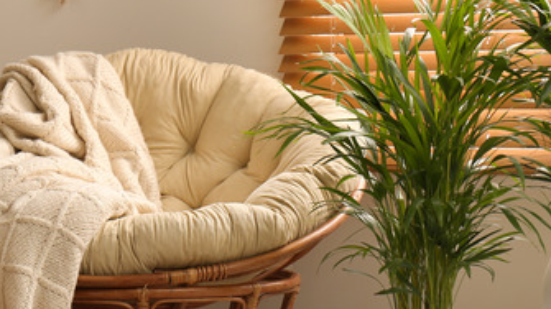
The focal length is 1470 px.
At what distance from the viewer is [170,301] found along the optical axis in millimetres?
3480

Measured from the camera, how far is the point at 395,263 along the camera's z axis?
3.35 meters

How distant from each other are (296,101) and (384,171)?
0.33 m

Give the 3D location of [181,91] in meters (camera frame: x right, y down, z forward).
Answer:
(-0.27, -0.18, 4.18)

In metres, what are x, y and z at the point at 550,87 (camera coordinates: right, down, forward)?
(0.59, -0.14, 3.27)

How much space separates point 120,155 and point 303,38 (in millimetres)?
683

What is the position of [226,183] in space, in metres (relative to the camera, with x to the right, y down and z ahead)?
(-0.13, 0.08, 4.03)

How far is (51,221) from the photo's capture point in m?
3.45

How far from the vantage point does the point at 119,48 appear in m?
4.61

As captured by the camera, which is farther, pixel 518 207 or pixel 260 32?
pixel 260 32

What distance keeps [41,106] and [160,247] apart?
28.2 inches

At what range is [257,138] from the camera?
401cm

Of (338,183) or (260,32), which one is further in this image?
(260,32)

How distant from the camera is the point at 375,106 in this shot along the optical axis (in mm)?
3358

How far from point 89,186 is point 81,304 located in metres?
0.30

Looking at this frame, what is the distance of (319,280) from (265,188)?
0.74m

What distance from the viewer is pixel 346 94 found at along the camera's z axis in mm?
3503

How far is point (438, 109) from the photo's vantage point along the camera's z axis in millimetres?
3349

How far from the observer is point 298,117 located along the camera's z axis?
140 inches

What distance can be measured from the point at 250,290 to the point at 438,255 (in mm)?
479
